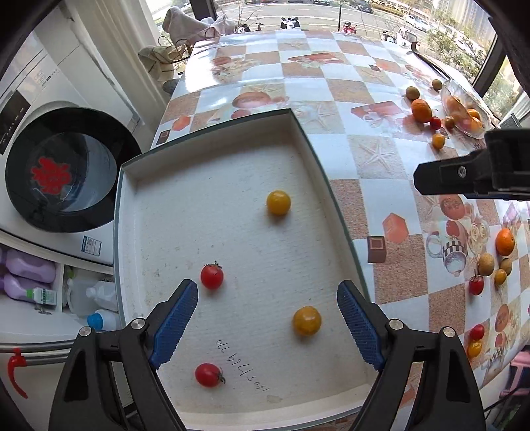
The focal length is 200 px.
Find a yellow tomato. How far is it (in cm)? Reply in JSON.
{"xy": [306, 319], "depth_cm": 14.4}
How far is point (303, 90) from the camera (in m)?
0.246
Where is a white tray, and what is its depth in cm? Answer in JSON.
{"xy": [190, 202], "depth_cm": 20.2}
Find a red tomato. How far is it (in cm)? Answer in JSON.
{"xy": [212, 276], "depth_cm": 16.0}
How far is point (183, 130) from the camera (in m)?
0.243
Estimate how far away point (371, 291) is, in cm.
16.3
